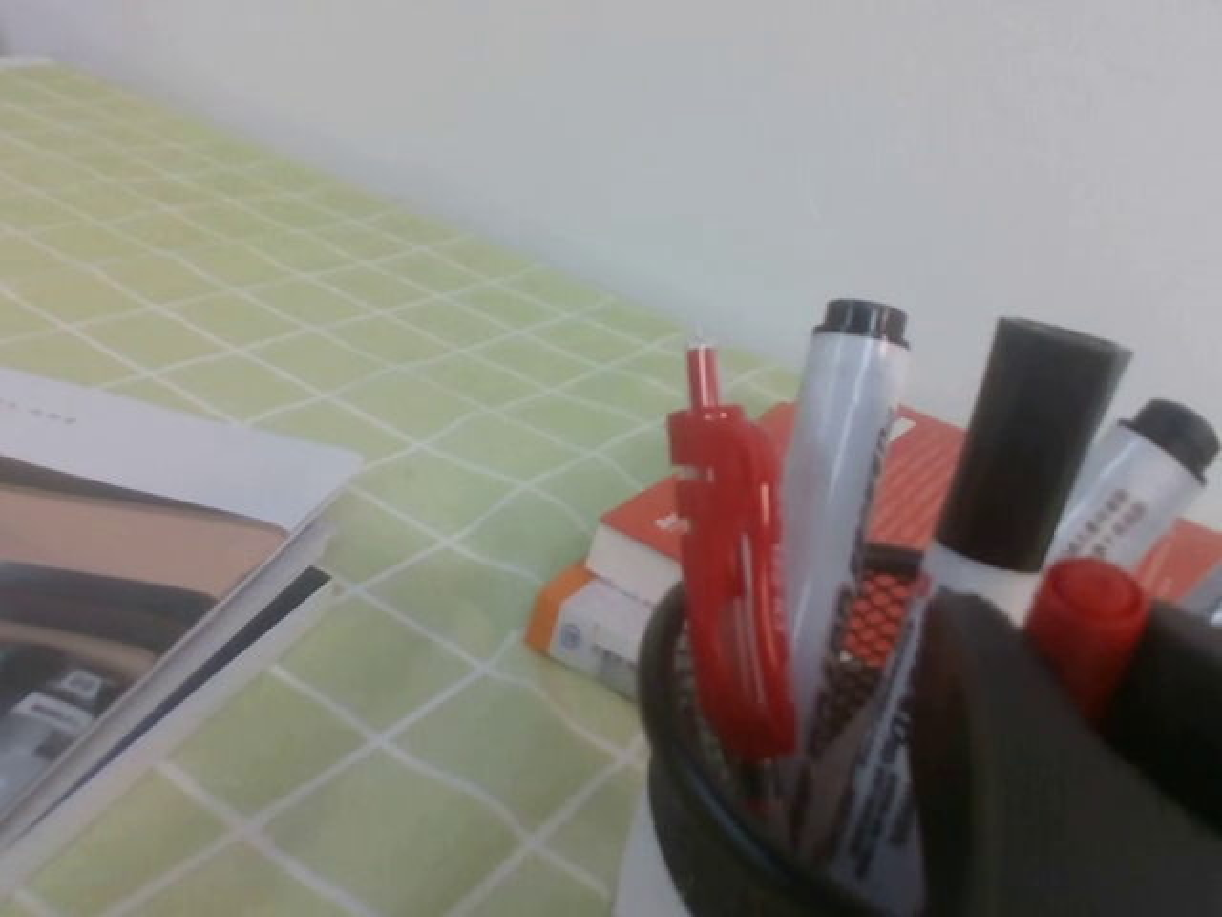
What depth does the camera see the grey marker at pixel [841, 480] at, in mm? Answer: 173mm
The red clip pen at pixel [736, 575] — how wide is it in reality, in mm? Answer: 14mm
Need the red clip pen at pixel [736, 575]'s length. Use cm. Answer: 5.1cm
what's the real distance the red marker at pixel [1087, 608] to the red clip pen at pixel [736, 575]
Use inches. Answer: 2.2in
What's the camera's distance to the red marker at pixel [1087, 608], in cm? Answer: 11.0cm
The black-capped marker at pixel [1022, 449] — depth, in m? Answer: 0.147m
